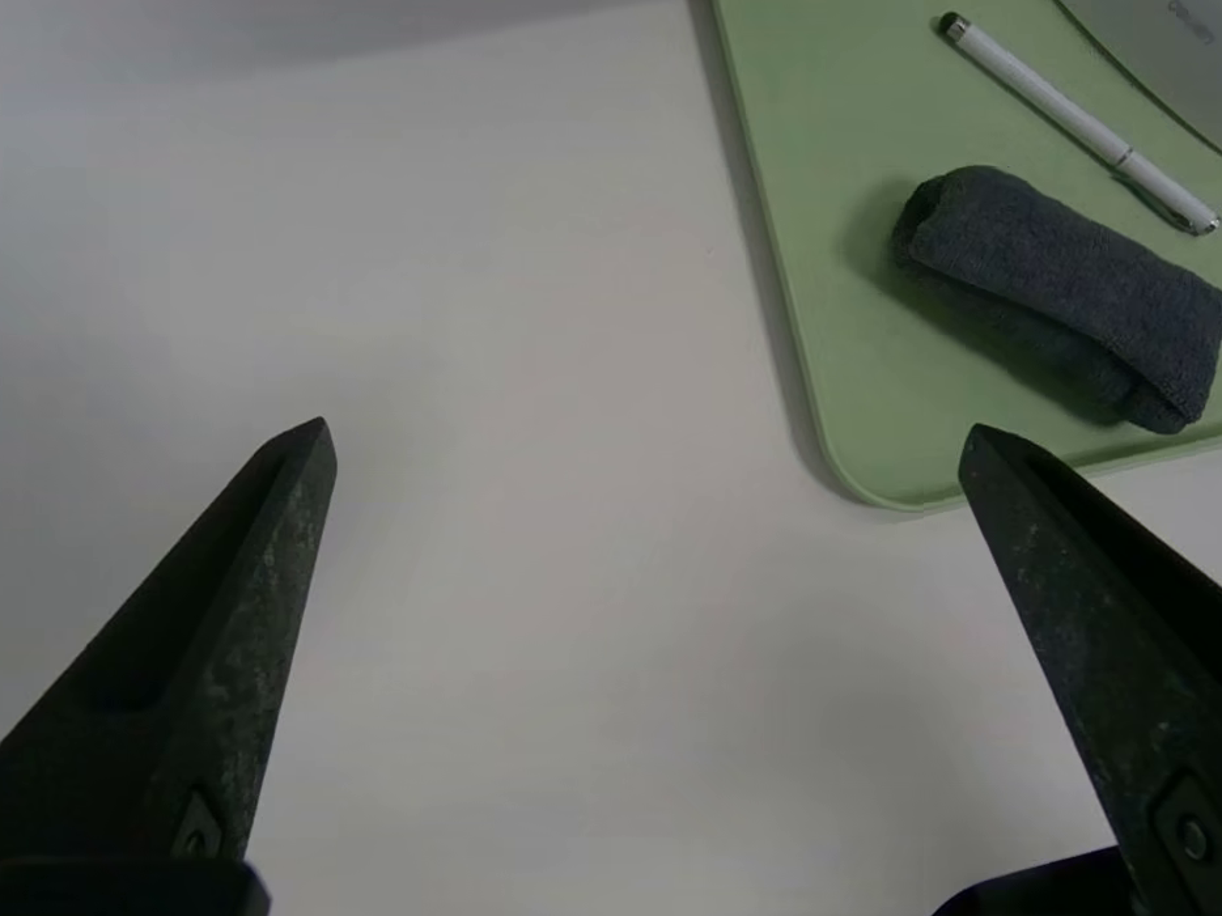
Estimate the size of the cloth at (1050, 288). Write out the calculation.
Actual span ~ 12.5 cm
Edges: (903, 208), (1213, 377)
Span in the image = sqrt((1213 - 903)**2 + (377 - 208)**2) = 353 px
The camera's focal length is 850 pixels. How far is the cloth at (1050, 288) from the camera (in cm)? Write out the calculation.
Distance = focal length * actual span / span in the image = 850 * 12.5 / 353 = 30.1 cm
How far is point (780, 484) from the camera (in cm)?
32.7
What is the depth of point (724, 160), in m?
0.338
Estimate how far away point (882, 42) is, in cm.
34.3
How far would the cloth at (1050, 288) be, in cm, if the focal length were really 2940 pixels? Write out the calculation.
Distance = focal length * actual span / span in the image = 2940 * 12.5 / 353 = 104.1 cm
